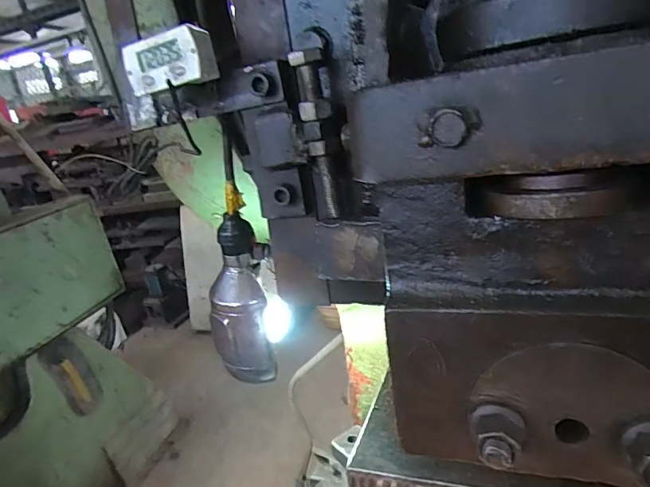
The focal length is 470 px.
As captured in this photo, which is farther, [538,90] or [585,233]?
[585,233]

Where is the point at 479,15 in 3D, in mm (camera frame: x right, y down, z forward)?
(84, -124, 253)

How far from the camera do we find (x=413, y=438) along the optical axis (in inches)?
11.80

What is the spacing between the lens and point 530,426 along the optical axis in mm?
276

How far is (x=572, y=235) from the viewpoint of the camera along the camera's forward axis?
251 mm

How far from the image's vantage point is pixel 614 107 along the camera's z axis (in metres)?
0.215

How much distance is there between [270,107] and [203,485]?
5.993 feet

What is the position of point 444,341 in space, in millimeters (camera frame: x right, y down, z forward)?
(71, 58, 277)

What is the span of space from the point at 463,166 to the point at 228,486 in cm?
188.7

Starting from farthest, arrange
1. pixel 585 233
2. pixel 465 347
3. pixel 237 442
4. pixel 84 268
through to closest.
pixel 237 442, pixel 84 268, pixel 465 347, pixel 585 233

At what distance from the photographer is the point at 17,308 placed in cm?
140.4

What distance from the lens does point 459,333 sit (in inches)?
10.78

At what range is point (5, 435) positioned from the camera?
1477 mm

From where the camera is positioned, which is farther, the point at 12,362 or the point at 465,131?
the point at 12,362

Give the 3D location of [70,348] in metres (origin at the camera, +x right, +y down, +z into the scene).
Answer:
(-0.923, 0.383, 1.690)

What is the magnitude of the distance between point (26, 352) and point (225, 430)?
110.0 cm

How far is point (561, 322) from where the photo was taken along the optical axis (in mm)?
256

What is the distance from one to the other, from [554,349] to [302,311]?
7.805ft

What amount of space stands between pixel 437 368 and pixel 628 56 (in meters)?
0.187

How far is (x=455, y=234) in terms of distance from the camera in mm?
273

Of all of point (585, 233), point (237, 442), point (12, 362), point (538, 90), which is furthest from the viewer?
point (237, 442)

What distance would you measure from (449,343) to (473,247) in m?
0.059

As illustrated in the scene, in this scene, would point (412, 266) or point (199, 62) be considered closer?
point (412, 266)
